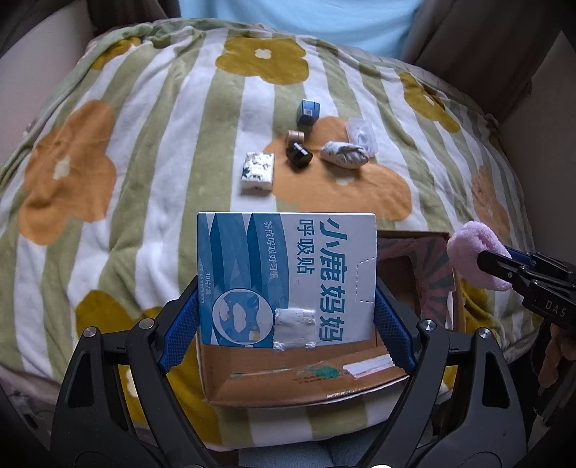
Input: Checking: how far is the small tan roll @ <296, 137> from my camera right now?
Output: 37.5 cm
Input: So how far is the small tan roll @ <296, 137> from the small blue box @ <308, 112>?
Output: 5.7 cm
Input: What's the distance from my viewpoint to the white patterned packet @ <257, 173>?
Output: 32.7 cm
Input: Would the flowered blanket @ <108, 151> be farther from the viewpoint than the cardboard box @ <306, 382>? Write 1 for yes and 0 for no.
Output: 1
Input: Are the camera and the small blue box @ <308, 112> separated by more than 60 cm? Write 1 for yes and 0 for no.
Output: 0
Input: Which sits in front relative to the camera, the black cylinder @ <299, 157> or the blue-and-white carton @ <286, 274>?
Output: The blue-and-white carton
